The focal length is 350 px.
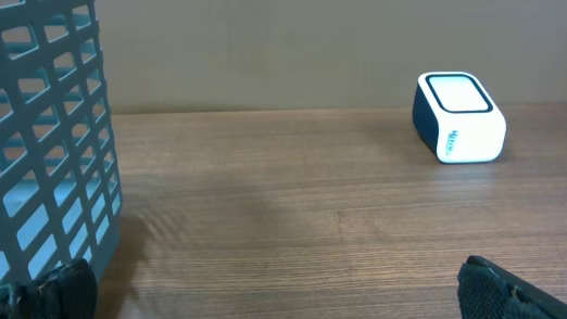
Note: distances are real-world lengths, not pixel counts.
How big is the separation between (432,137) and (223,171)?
0.28 m

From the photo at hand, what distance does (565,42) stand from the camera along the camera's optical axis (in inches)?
23.18

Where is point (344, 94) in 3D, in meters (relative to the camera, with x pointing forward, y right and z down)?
(0.625, 0.108, -0.115)

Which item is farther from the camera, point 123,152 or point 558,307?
point 123,152

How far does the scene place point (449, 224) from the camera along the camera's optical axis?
0.37 metres

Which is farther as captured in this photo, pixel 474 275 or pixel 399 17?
pixel 399 17

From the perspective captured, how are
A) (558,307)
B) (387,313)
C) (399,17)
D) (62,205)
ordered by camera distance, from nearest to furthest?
(558,307) → (62,205) → (387,313) → (399,17)

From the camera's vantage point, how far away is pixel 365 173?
0.45 metres

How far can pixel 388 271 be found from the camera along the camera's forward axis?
0.32m

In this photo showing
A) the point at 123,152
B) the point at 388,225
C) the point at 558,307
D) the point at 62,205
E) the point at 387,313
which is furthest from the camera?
the point at 123,152

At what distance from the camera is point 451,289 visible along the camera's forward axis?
0.975 ft

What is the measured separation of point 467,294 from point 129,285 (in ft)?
0.95

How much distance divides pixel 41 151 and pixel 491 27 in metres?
0.64

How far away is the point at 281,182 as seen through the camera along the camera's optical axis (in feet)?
1.43

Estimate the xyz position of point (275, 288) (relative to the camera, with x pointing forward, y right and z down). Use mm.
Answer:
(301, -7, 109)

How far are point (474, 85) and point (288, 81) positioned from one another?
0.29 m

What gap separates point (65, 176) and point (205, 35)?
1.301 ft

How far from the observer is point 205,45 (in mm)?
573

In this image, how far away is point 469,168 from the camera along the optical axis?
0.46 metres

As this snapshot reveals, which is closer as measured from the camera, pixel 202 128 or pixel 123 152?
pixel 123 152

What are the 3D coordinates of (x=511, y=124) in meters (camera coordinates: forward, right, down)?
(0.568, 0.368, -0.057)

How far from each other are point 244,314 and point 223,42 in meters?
0.43

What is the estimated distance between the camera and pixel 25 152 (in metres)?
0.19
